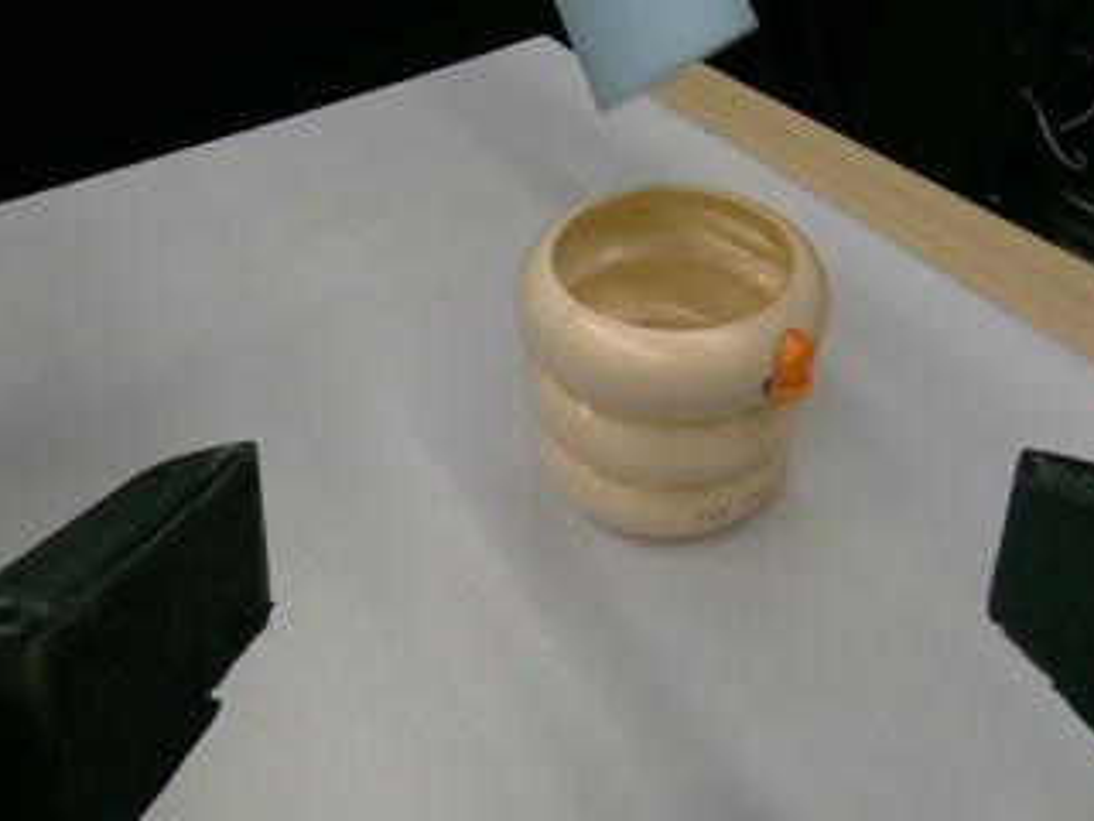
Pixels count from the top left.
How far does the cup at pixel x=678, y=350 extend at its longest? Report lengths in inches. approx. 5.0 inches
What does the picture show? A cream-coloured, ribbed cup with a small orange piece on its side stands on a pale tabletop between two dark gripper fingers, with part of a light blue object above it.
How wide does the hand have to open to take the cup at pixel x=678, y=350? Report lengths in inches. approx. 3.5 inches
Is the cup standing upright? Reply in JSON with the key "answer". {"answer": "yes"}
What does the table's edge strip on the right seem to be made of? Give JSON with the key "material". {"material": "wood"}
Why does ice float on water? Ice floats because it is less dense than liquid water.
